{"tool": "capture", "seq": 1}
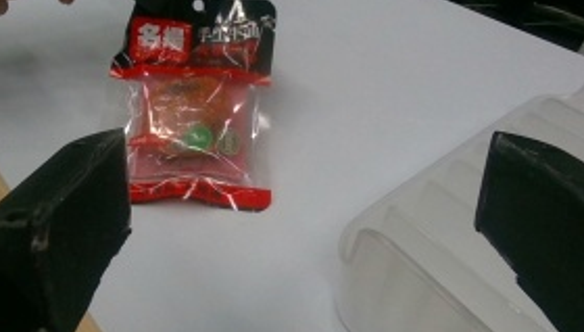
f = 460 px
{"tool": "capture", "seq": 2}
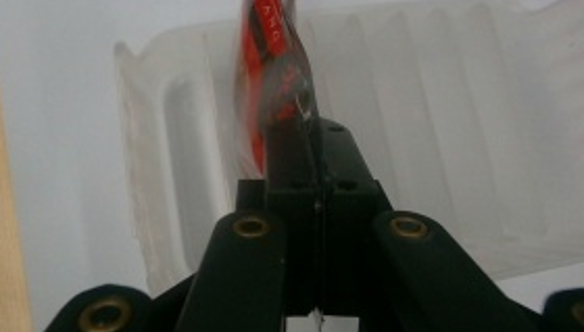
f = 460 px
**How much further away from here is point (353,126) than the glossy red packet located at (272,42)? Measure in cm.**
about 10.3 cm

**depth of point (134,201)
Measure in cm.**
about 26.0 cm

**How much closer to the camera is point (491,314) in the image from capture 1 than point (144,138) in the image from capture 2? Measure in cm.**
5.4 cm

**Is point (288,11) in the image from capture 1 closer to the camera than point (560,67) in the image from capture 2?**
no

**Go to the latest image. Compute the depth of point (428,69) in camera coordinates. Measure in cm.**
about 24.0 cm

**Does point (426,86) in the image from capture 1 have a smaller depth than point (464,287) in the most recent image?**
no

